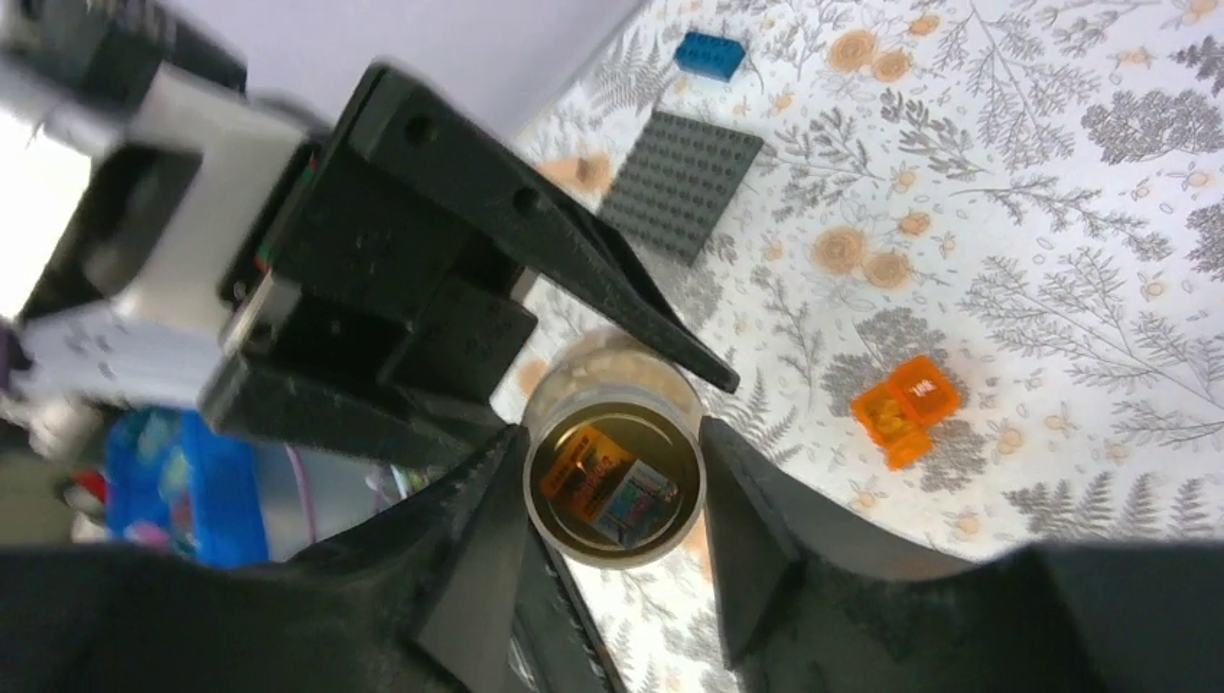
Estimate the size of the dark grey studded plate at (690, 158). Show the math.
Real size ≈ 12.1 cm
Opposite edges: (643, 240), (709, 125)
Size in the image = √((709 - 643)² + (240 - 125)²) = 133 px
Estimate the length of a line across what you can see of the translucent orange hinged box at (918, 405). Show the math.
Real size ≈ 5.9 cm
Opposite edges: (872, 438), (950, 383)
Size in the image = √((950 - 872)² + (438 - 383)²) = 95 px
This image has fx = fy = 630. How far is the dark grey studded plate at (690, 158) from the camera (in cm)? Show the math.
Distance = focal length · real size / size in the image = 630 · 12.1 / 133 = 57.3 cm
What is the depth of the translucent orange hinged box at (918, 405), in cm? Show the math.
Distance = focal length · real size / size in the image = 630 · 5.9 / 95 = 39.1 cm
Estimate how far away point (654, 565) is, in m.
0.49
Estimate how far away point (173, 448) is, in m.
0.88
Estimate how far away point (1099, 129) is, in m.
0.41
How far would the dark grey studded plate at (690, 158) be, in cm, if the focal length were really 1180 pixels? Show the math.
Distance = focal length · real size / size in the image = 1180 · 12.1 / 133 = 107.4 cm
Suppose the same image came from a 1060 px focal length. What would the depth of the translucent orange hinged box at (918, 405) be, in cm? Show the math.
Distance = focal length · real size / size in the image = 1060 · 5.9 / 95 = 65.8 cm
